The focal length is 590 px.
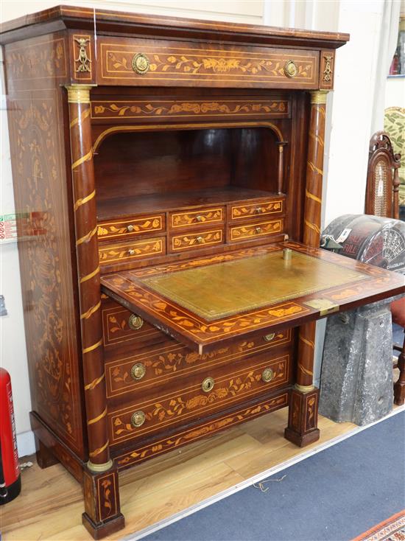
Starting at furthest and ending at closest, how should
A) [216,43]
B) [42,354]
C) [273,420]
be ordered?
[273,420], [42,354], [216,43]

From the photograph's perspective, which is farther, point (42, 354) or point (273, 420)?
point (273, 420)

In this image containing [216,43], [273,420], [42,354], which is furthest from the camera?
[273,420]

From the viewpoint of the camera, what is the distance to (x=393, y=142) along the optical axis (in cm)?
527

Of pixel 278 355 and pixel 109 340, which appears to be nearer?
pixel 109 340

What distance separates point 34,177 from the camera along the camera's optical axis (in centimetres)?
212

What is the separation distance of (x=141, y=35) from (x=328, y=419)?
2.06 m

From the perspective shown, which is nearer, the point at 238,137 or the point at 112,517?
the point at 112,517

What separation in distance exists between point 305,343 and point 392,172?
1402 mm

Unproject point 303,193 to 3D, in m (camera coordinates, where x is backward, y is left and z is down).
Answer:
(-2.53, -0.43, -0.33)

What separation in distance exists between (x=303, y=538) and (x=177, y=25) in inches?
72.8

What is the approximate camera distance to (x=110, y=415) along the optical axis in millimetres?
2176

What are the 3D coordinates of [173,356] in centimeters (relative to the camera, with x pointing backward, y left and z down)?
(-230, 11, 33)

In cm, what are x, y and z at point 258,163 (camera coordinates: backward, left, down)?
(-262, -25, -48)

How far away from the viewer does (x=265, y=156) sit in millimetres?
2586

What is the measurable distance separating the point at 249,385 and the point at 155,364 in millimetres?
503

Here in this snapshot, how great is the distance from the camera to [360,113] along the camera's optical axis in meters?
3.07

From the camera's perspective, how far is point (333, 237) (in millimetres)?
2951

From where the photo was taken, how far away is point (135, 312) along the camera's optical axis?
5.93 ft

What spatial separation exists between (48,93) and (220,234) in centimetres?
84

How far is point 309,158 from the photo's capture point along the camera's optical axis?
2459 mm

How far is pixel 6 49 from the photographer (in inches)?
84.6

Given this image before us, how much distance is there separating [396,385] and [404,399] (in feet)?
0.32
